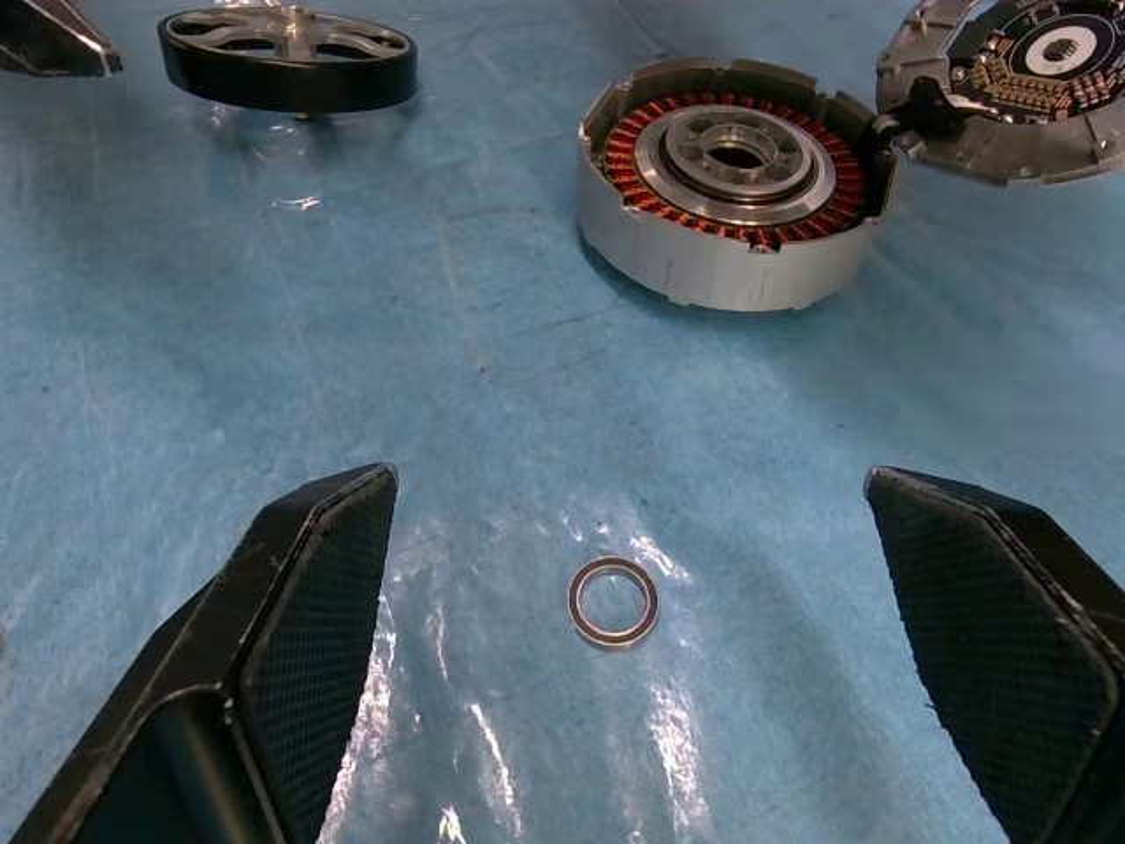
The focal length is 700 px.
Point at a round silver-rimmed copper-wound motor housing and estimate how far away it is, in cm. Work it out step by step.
Pixel: (735, 185)
Opposite edges: (580, 185), (890, 185)
Apparent span = 890 - 580 = 310 px
Physical span ~ 8.9 cm
Distance from the camera = focal length * physical span / apparent span = 700 * 8.9 / 310 = 20.1 cm
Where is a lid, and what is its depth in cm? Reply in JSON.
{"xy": [997, 92], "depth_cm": 19.6}
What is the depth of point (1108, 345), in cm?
20.3
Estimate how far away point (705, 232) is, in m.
0.186
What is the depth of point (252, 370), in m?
0.188
